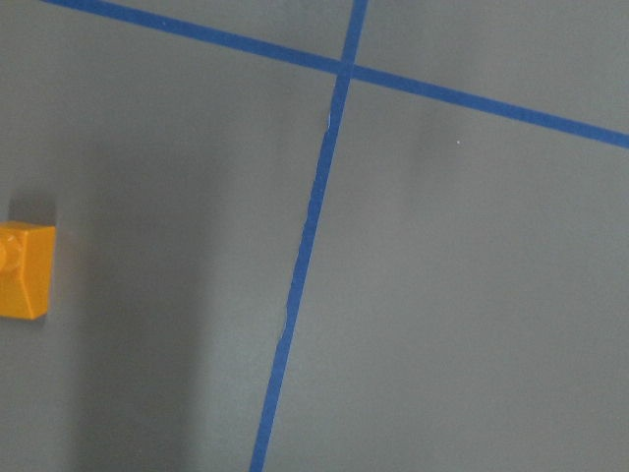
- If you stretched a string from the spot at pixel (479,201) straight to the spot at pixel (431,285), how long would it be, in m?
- The distance is about 0.076 m.
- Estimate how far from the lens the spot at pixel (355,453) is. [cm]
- Around 36.4 cm.
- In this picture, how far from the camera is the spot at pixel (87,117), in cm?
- 33.0 cm.
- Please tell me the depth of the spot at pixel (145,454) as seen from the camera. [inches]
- I'd say 13.8 in.
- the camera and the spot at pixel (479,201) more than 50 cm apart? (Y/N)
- N
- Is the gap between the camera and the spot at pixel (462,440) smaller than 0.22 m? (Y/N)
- N
